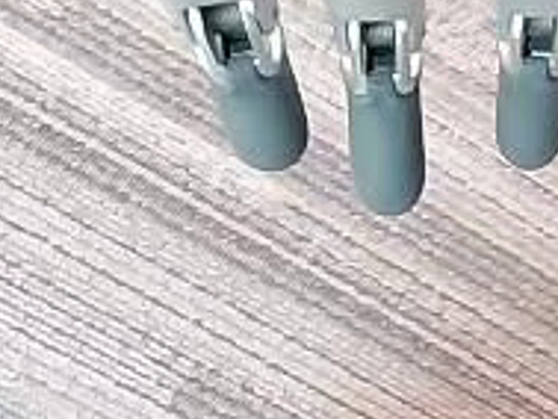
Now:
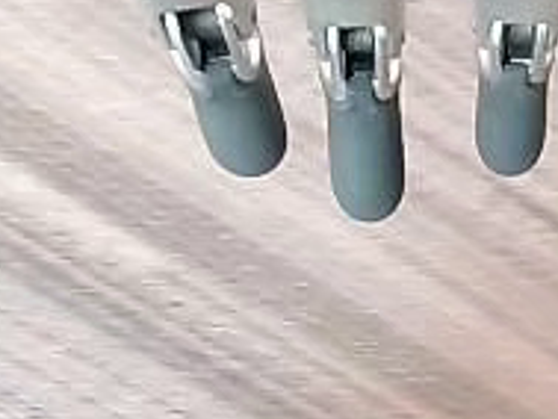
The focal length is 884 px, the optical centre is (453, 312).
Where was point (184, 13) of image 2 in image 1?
on the gripper
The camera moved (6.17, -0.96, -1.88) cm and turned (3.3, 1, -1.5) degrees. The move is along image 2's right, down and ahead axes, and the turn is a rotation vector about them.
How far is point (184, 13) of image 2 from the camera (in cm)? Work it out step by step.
In image 1: it moves with the camera, so can't triangulate
Depth ~ 13.3 cm
